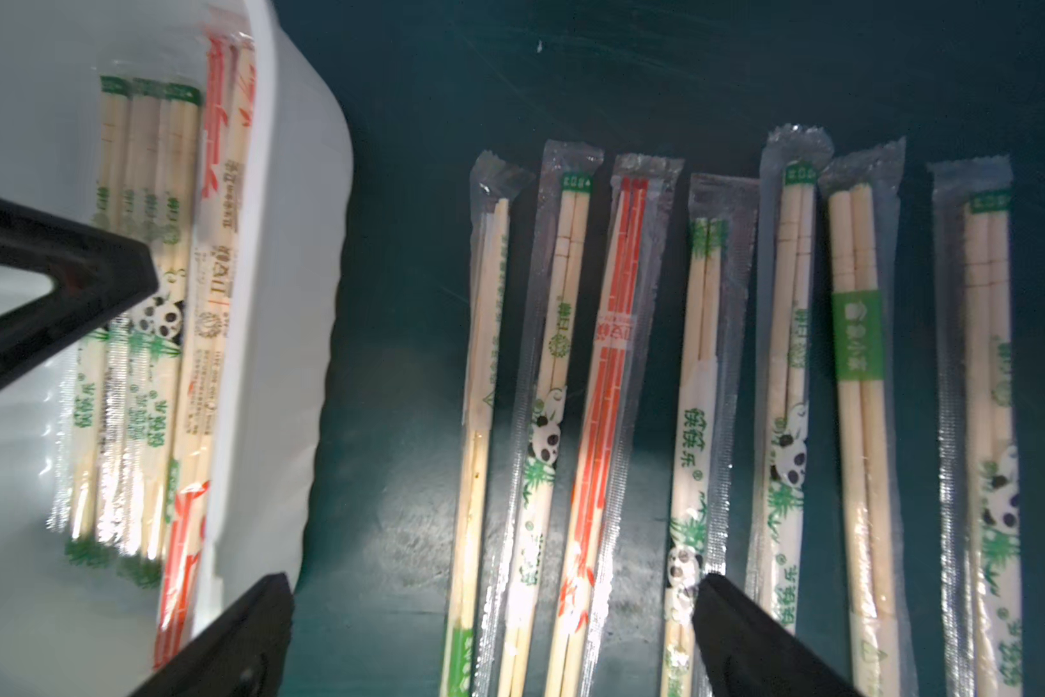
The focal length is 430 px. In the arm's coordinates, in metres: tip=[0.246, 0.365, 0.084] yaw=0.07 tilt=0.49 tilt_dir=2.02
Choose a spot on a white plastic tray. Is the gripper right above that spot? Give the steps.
White plastic tray: pixel (9, 637)
Where the gripper would land: (522, 505)
Error right in the picture: about -0.195 m
Error up in the picture: about -0.050 m
Picture right, in the arm's axes = (cos(yaw), sin(yaw)) = (cos(0.07), sin(0.07)) = (0.998, 0.070)
Picture up, in the arm's axes = (-sin(yaw), cos(yaw)) = (-0.070, 0.998)
Move = error right * picture right + error up * picture up = -0.195 * (0.998, 0.070) + (-0.050) * (-0.070, 0.998) = (-0.191, -0.064) m
Target = tip + move = (0.246, 0.365) + (-0.191, -0.064) = (0.055, 0.301) m
Length of the move = sqrt((-0.191)^2 + (-0.064)^2) = 0.201 m
Lined up (within 0.02 m)? 0.201 >= 0.02, so no
